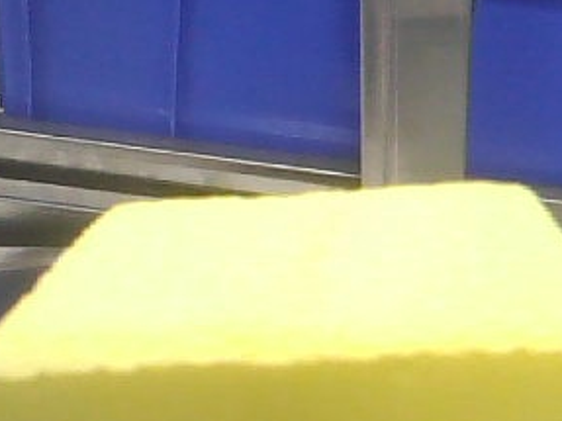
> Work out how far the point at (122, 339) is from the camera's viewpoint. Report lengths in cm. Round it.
roughly 8 cm
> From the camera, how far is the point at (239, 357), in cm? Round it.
roughly 7 cm
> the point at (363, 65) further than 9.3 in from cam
yes
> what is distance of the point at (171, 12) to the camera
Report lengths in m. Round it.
roughly 0.61 m
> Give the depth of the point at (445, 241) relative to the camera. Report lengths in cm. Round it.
roughly 9 cm
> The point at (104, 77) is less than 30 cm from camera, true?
no
